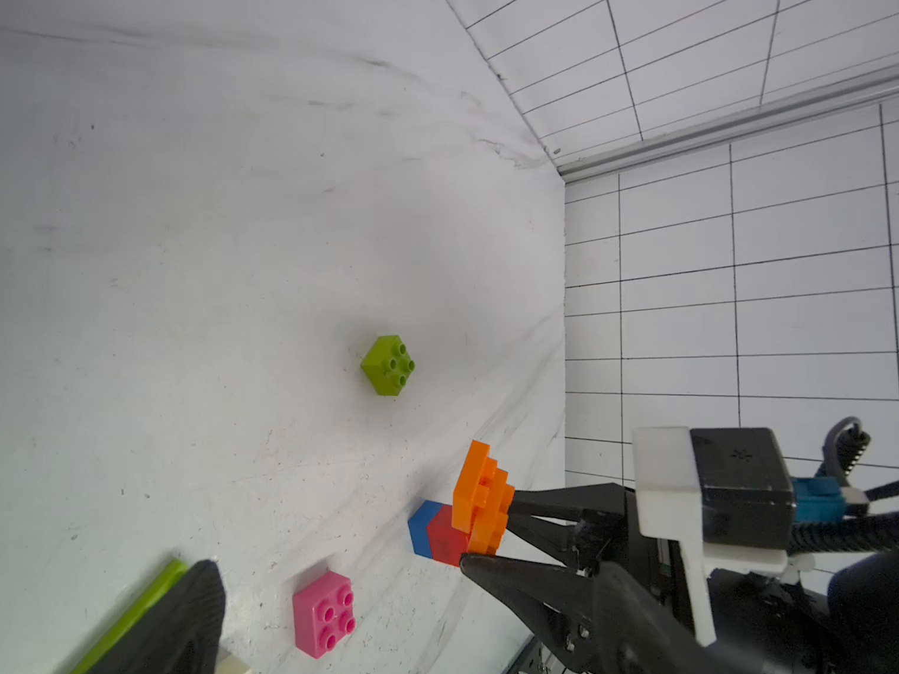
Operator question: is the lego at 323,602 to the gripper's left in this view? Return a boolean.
true

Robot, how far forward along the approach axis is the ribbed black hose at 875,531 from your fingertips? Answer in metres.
0.030m

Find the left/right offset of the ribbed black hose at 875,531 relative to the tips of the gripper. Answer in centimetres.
15.3cm right

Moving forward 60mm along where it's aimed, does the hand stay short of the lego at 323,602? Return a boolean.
true

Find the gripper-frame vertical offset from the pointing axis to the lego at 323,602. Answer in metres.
0.145m down

